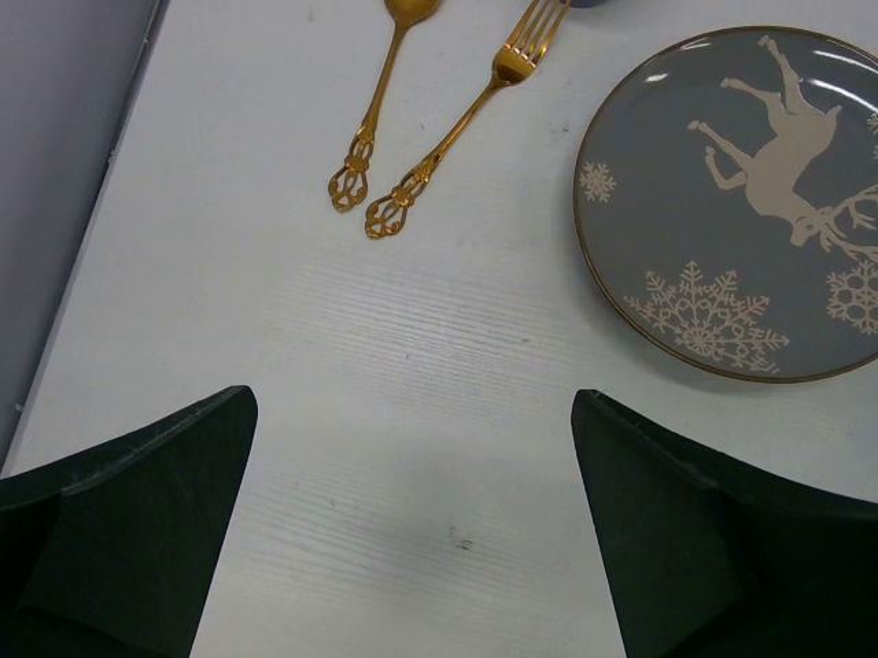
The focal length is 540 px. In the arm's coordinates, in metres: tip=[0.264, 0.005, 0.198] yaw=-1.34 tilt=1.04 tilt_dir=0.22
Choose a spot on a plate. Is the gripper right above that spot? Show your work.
Plate: pixel (741, 206)
Where the gripper would land: (420, 412)
Gap right in the image ≈ 0.204 m
Gap up in the image ≈ 0.132 m
Image right, in the arm's axes = (cos(yaw), sin(yaw)) = (cos(-1.34), sin(-1.34)) = (0.229, -0.973)
Image up, in the arm's axes = (-sin(yaw), cos(yaw)) = (0.973, 0.229)
Move = gap right * image right + gap up * image up = 0.204 * (0.229, -0.973) + 0.132 * (0.973, 0.229) = (0.175, -0.168) m
Goal = tip + move = (0.264, 0.005) + (0.175, -0.168) = (0.439, -0.163) m
Length of the move = sqrt(0.175^2 + (-0.168)^2) = 0.243 m
Lined up (within 0.02 m)? 0.243 >= 0.02, so no
